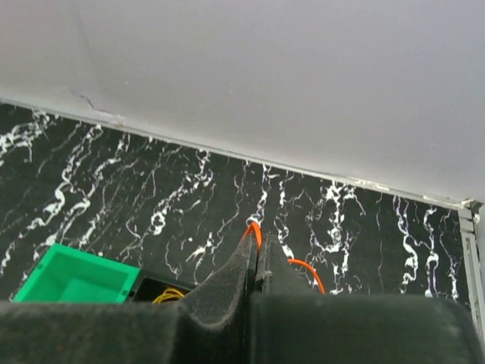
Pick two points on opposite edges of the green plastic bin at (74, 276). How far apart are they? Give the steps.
Actual span: about 12.7 cm
Edge pixels: (31, 272), (137, 274)
Span in the image = sqrt((137 - 31)^2 + (274 - 272)^2) = 106 px
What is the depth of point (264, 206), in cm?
64.9
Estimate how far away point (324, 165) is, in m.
0.725
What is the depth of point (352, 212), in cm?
67.2
